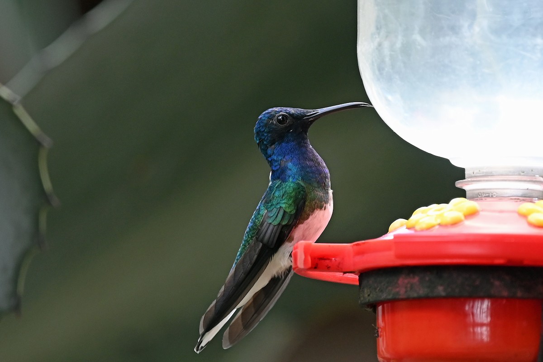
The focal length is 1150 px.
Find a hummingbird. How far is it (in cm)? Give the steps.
Position in the image: (274, 222)
Edges: (227, 348), (318, 108)
Size in pixels = sqrt((318 - 227)**2 + (348 - 108)**2) = 257 px
Actual size ~ 7.7 cm
Distance from the camera = focal length * actual size / size in pixels = 1150 * 7.7 / 257 = 34.5 cm
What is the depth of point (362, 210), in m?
0.43
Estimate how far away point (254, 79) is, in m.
0.39
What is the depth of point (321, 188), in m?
0.36
